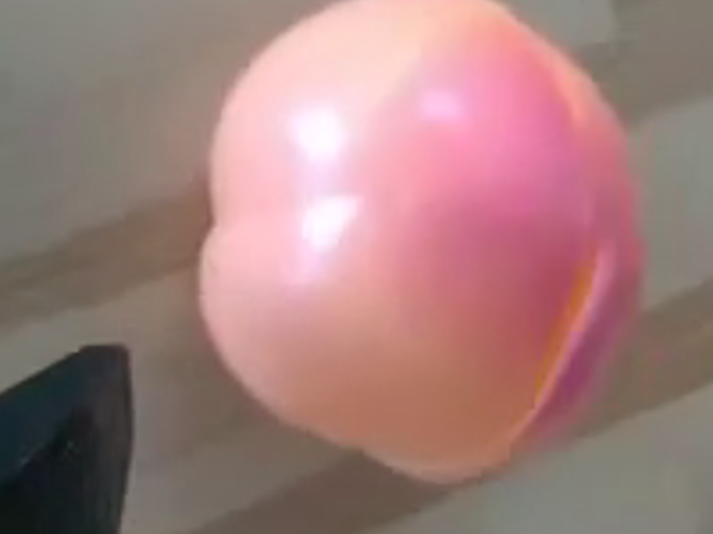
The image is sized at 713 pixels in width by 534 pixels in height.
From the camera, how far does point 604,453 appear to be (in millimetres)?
174

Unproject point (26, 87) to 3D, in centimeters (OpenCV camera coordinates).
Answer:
(-3.9, -2.2, 13.7)

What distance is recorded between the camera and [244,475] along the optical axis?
153 millimetres

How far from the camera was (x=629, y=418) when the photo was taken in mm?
175

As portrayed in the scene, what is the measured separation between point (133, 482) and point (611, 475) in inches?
2.83

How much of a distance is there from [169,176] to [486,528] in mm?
69

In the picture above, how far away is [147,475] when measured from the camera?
14.8cm

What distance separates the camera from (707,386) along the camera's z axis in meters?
0.180

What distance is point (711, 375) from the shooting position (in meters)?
0.180

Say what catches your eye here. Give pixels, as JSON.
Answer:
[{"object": "peach", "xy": [418, 226]}]

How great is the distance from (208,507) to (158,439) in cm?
1.2

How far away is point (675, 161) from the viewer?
0.173 metres

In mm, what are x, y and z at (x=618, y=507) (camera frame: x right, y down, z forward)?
(40, 36, 176)

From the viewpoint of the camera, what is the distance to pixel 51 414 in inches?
3.50

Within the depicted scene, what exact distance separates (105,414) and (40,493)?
0.015 metres
